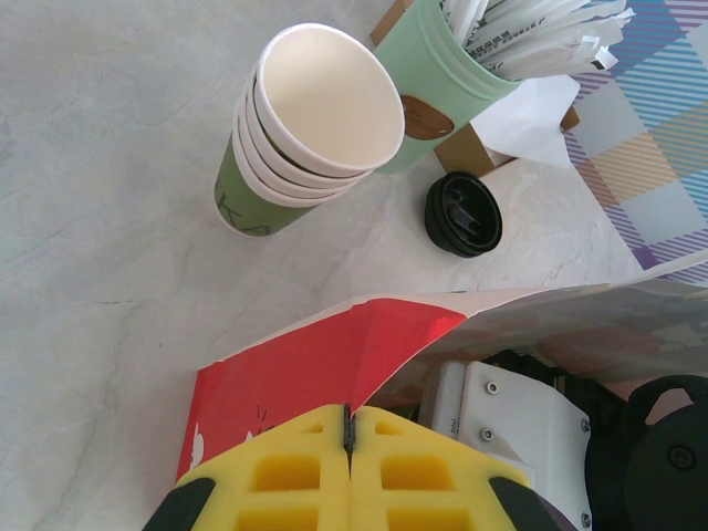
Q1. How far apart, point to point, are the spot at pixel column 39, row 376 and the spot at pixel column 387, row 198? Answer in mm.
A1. 319 mm

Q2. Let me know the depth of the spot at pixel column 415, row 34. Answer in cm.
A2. 32.3 cm

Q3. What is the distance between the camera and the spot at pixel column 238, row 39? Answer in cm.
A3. 40.1 cm

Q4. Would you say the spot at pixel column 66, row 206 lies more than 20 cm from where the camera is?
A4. yes

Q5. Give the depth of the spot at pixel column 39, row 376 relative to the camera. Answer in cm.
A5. 26.4 cm

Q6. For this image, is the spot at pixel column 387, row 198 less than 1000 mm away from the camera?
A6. yes

